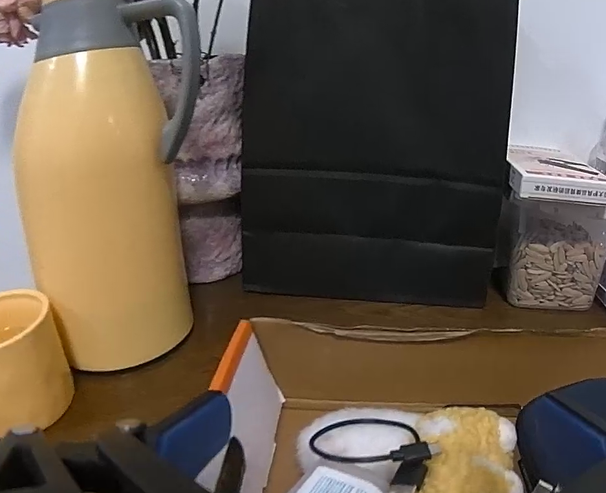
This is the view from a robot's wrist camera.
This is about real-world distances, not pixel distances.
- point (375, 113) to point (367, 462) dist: 319 mm.
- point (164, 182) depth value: 370 mm.
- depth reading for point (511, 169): 402 mm.
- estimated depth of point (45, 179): 317 mm.
